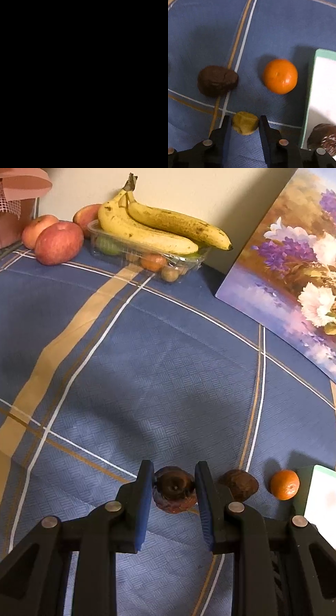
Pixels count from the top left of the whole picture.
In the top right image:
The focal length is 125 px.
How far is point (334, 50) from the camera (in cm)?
13.3
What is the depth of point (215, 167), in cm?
6.4
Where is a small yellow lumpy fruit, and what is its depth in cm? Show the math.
Position in the image: (245, 122)
Edges: (242, 135), (247, 112)
Apparent span = √((247 − 242)² + (135 − 112)²) = 24 px
Actual span ≈ 2.3 cm
Depth = focal length × actual span ÷ apparent span = 125 × 2.3 ÷ 24 = 12.0 cm
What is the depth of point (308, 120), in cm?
11.9
